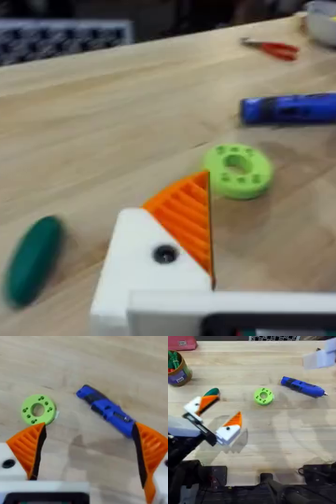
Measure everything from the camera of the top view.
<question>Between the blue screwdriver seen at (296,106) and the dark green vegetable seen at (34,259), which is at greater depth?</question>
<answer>blue screwdriver</answer>
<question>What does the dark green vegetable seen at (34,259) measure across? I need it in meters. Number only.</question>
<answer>0.036</answer>
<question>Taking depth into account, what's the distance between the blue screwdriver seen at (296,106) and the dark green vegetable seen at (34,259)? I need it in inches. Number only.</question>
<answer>16.1</answer>
